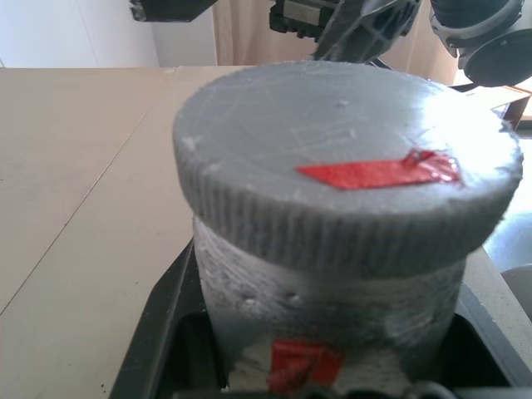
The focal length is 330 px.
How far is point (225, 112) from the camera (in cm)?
6.4
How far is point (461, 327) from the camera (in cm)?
6.3
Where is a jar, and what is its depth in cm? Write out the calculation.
Pixel: (332, 316)
Endpoints: (186, 199), (493, 230)
Apparent span = √((493 − 186)² + (230 − 199)²) = 309 px
Physical span ≈ 5.1 cm
Depth = focal length × physical span ÷ apparent span = 330 × 5.1 ÷ 309 = 5.4 cm
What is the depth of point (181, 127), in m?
0.062
